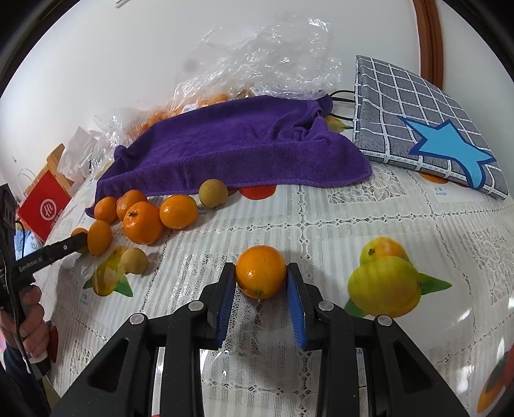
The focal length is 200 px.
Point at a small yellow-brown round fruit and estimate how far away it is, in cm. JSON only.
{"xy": [213, 193], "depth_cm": 17.4}
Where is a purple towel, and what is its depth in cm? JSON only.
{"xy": [233, 128], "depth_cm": 29.8}
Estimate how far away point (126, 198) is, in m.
0.184
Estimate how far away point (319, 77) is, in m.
0.266
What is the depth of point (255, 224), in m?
0.162
